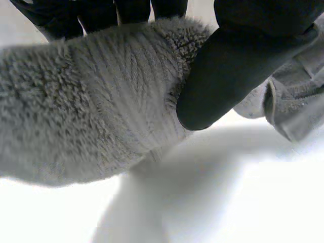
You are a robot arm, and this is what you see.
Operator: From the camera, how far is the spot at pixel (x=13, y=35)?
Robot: ~0.506 m
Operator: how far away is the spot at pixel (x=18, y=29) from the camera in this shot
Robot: ~0.507 m
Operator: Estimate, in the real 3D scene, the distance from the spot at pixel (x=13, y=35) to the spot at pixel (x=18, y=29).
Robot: ~0.021 m
